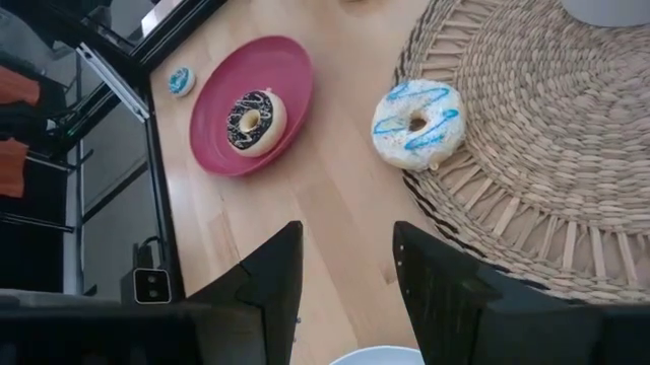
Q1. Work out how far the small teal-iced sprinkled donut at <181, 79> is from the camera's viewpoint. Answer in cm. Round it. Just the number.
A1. 54

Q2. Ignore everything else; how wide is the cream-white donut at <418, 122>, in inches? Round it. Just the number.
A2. 3

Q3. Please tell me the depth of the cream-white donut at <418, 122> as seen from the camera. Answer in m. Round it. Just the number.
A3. 0.29

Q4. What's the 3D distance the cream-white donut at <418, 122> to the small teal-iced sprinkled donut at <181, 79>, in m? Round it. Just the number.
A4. 0.42

